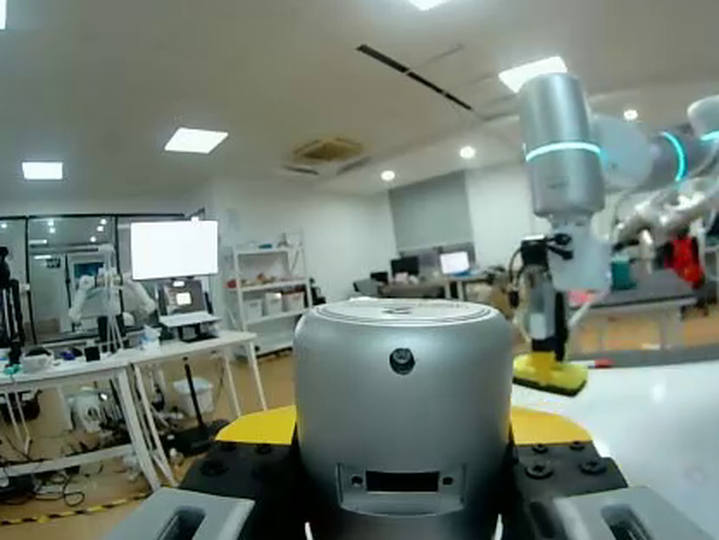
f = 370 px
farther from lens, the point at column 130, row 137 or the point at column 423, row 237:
the point at column 423, row 237
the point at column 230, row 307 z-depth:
16ft
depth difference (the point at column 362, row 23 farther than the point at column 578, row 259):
6ft
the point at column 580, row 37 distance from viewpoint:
7ft
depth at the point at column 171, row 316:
7ft
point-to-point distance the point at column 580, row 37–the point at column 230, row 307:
16ft
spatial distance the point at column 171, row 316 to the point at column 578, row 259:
8ft
